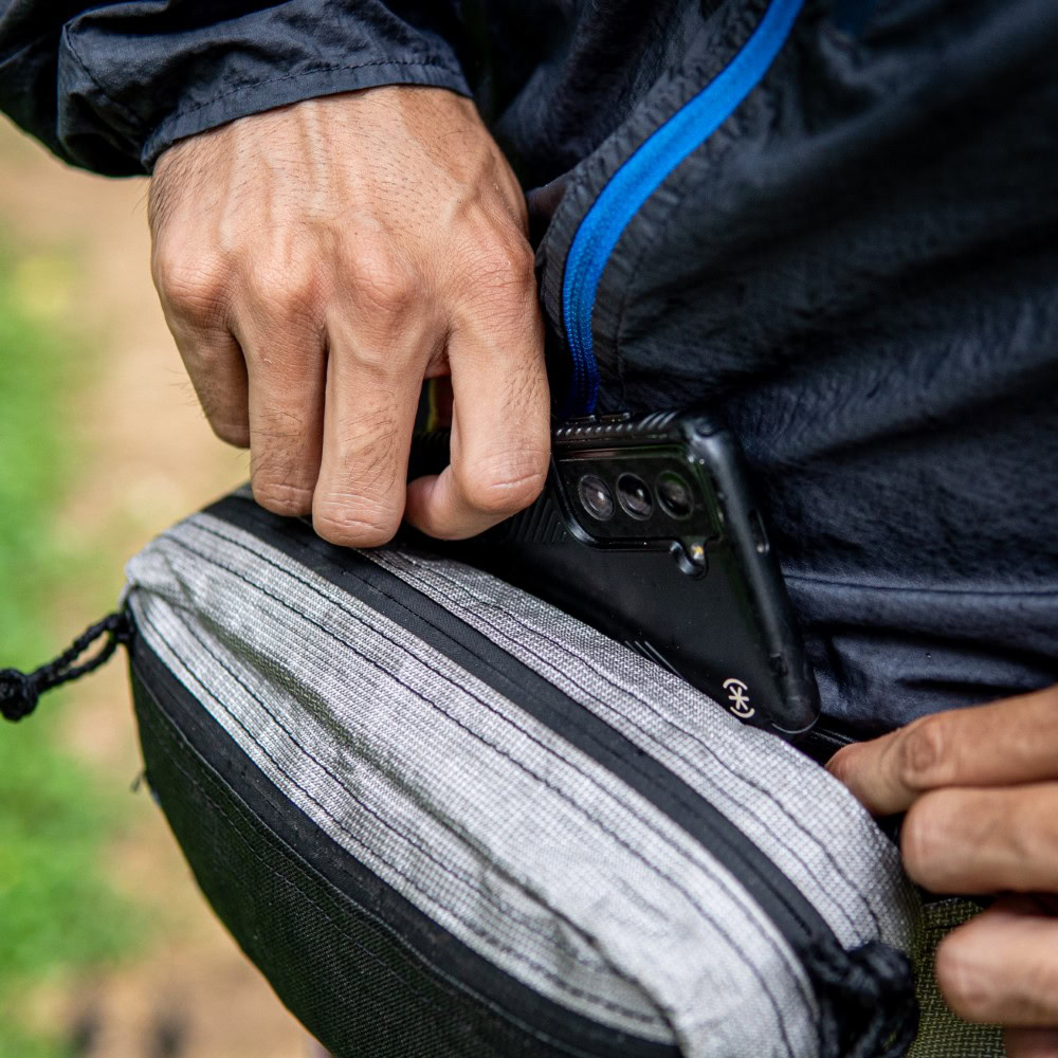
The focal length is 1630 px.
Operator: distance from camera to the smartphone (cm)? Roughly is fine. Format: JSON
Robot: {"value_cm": 38}
